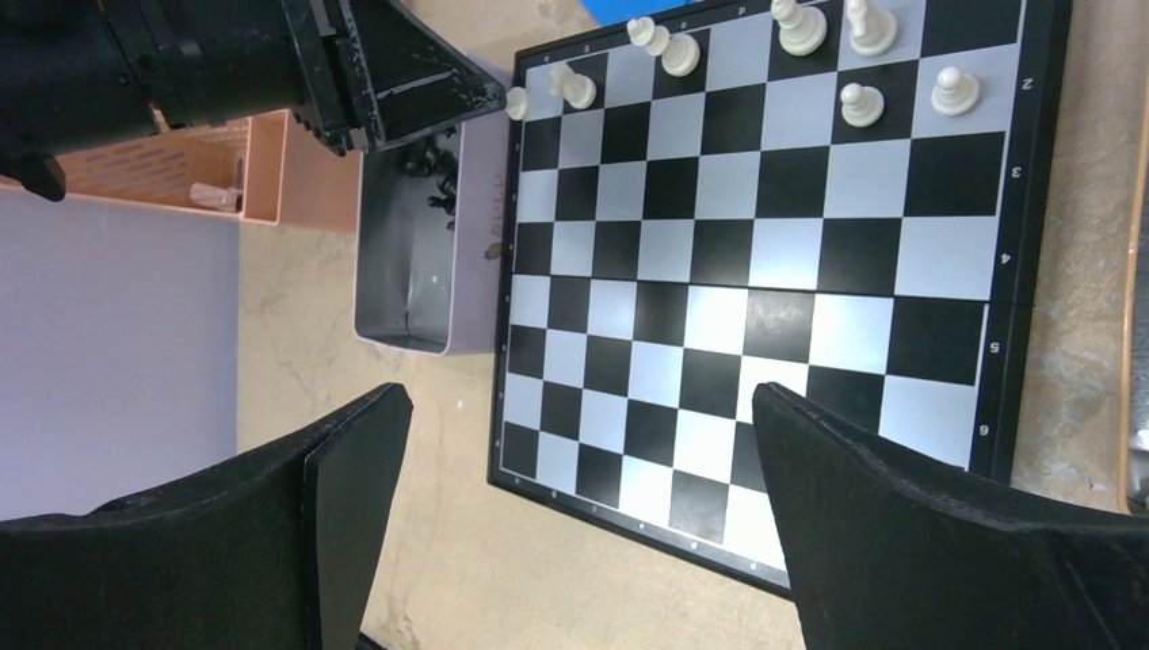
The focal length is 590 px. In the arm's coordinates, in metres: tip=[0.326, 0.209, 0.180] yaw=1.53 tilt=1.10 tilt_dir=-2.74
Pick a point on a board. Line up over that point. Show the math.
Board: at (755, 244)
Going straight down, the gripper lands at: (797, 377)
Offset right in the image ≈ -0.018 m
Offset up in the image ≈ 0.062 m
Image right, in the arm's axes = (cos(yaw), sin(yaw)) = (cos(1.53), sin(1.53)) = (0.041, 0.999)
Image up, in the arm's axes = (-sin(yaw), cos(yaw)) = (-0.999, 0.041)
Move = offset right × image right + offset up × image up = -0.018 × (0.041, 0.999) + 0.062 × (-0.999, 0.041) = (-0.063, -0.015) m
Target = tip + move = (0.326, 0.209) + (-0.063, -0.015) = (0.263, 0.194) m
Length of the move = √((-0.063)² + (-0.015)²) = 0.065 m
Lined up before moving (within 0.02 m)? 0.065 ≥ 0.02, so no
